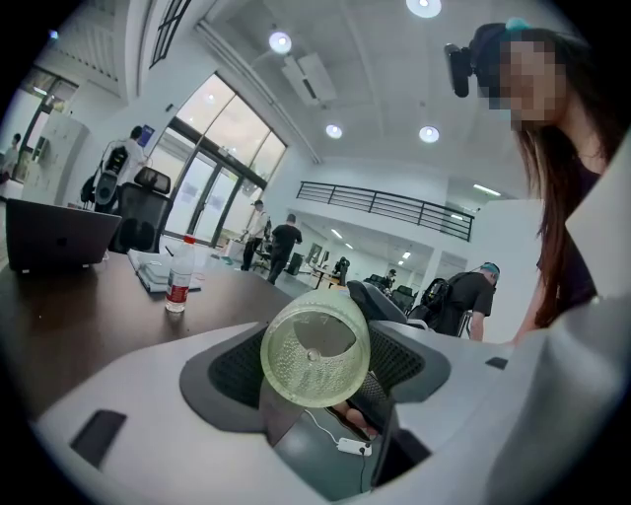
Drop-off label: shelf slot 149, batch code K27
Input: Depth reading at the spot at x=231, y=231?
Output: 4.17 metres
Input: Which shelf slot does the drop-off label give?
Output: Slot 149
Input: Tell me the distance from the camera to the railed balcony at x=385, y=205.
Output: 4.19 metres
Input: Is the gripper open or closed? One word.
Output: Open
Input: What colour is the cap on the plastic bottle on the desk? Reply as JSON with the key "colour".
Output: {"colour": "red"}
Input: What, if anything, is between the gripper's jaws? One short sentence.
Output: A pale green, round mesh container is between the jaws.
Input: how far is it the spot at x=321, y=126 to the railed balcony at x=385, y=205
Output: 3.40 metres
